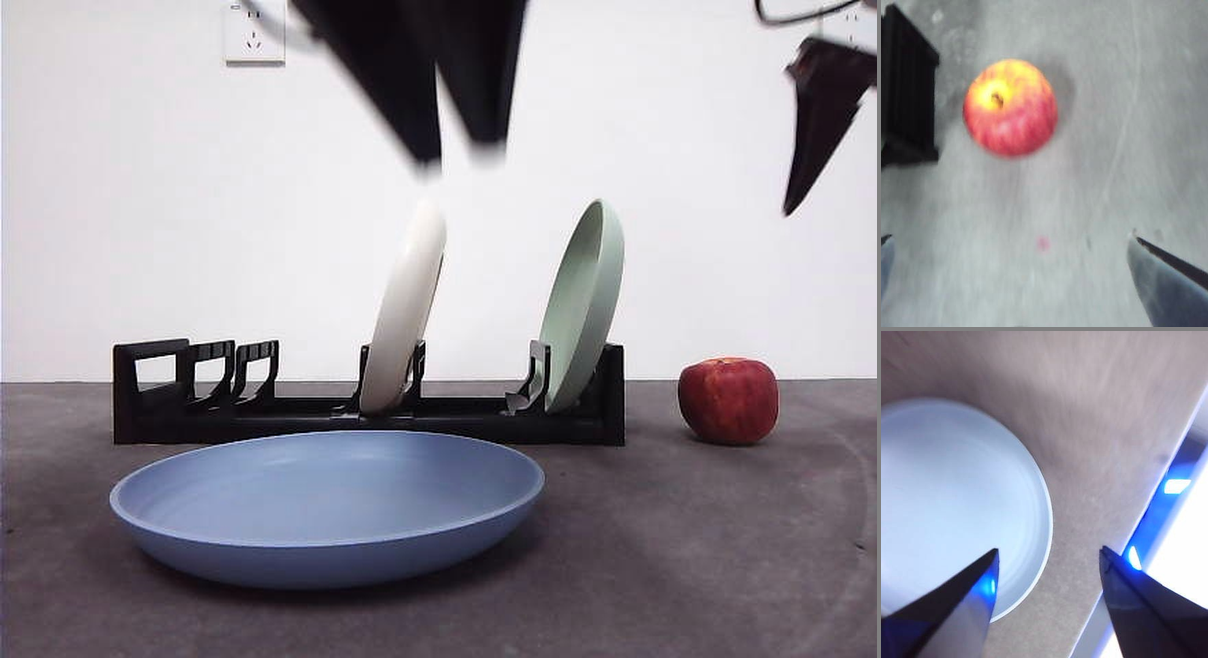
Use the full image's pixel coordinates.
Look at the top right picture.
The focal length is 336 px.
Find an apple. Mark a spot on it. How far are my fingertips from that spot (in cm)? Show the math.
Where the fingertips would meet: at (1015, 243), depth ≈ 13.4 cm
Apple: at (1010, 107), depth ≈ 25.0 cm
Forward = object depth − fingertip depth = 25.0 − 13.4 = 11.6 cm
Right of the fingertips ≈ -0.4 cm
Down from the fingertips ≈ -7.9 cm
Straight-line distance = √(forward² + right² + down²) = √(11.6² + (-0.4)² + (-7.9)²) = 14.0 cm
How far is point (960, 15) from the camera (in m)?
0.36
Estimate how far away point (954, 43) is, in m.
0.36
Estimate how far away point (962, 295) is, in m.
0.29
